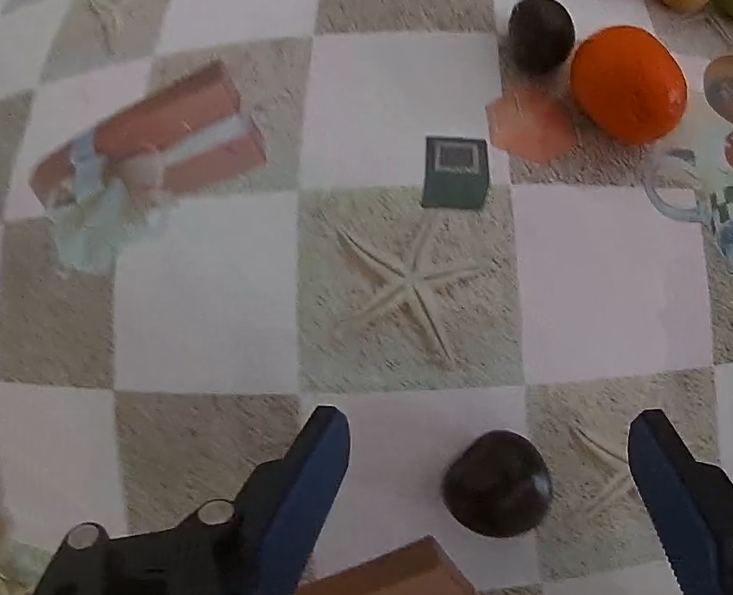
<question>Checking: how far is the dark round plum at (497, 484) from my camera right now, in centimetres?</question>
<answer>11.5 centimetres</answer>
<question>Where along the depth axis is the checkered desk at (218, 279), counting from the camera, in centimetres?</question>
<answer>15.2 centimetres</answer>
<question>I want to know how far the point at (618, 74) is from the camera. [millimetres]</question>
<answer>119 millimetres</answer>
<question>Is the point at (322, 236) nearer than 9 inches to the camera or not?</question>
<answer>yes</answer>
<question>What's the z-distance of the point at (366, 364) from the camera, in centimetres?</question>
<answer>14.4 centimetres</answer>
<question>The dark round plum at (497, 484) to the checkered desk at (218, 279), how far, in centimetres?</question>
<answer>10.1 centimetres</answer>
